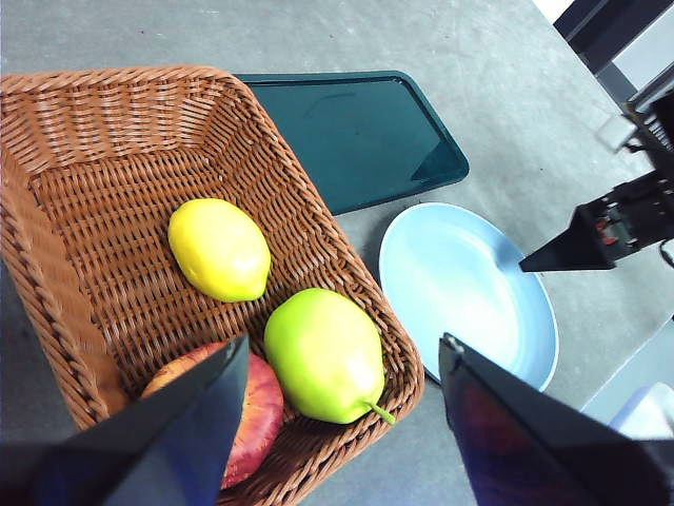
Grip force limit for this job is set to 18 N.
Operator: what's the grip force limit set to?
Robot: The grip force limit is 18 N.
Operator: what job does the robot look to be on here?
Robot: Likely moving fruit between basket and plate
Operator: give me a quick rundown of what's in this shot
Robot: A wrist camera view of a wicker basket holding a yellow, a green and a red fruit, next to a dark tray and a round plate, with another gripper at the right.
Operator: Who's farther from the camera here, the object at (324,355) or the wicker basket at (127,117)?
Robot: The wicker basket.
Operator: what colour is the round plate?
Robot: The round plate is light blue.
